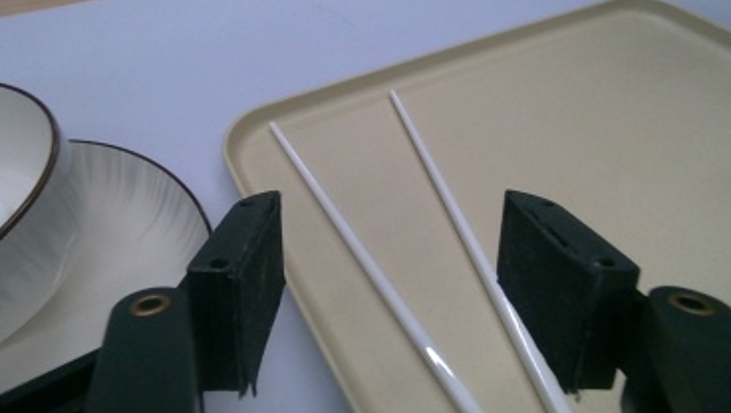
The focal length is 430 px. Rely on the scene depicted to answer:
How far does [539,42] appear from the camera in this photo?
32.7cm

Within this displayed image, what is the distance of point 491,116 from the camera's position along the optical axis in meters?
0.27

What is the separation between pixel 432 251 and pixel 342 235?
43 millimetres

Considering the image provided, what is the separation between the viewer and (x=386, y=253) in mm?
204

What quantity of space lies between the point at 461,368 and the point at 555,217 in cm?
10.4

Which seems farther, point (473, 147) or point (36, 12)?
point (36, 12)

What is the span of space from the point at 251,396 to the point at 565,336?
125mm

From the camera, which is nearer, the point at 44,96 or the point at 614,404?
the point at 614,404

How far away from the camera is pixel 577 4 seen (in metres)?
0.37

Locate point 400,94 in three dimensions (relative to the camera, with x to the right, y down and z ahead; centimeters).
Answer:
(2.2, -7.3, 28.0)

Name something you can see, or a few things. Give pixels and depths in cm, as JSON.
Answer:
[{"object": "white plate", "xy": [126, 229], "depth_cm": 19.5}, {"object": "beige tray", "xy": [622, 118], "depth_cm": 27.5}]

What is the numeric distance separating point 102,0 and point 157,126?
182 mm

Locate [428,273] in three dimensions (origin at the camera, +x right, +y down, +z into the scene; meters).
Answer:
(0.028, 0.030, 0.198)

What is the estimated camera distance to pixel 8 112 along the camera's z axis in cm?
16.2

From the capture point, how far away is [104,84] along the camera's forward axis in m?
0.28

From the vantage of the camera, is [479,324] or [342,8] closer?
[479,324]

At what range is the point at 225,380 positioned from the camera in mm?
72

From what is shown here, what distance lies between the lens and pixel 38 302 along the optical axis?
0.14 meters
